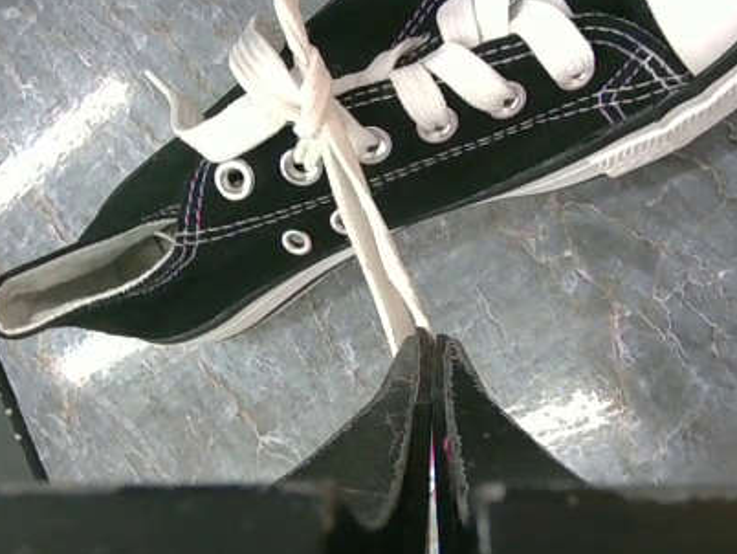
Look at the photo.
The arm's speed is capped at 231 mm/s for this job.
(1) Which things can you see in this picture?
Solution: A sneaker, its laces, gripper jaws and a grey marbled surface
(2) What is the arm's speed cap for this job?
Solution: The arm's speed is capped at 231 mm/s.
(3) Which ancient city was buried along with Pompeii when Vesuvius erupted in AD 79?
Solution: Herculaneum
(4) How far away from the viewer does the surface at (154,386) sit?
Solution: The range from the camera to the surface at (154,386) is 294 mm.
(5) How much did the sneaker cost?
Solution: The photo doesn't show a price, so I can't tell what the sneaker cost.
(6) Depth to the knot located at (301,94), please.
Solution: The distance from the camera to the knot located at (301,94) is 154 mm.
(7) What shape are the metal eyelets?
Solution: The eyelets are round rings with a hole in the middle.
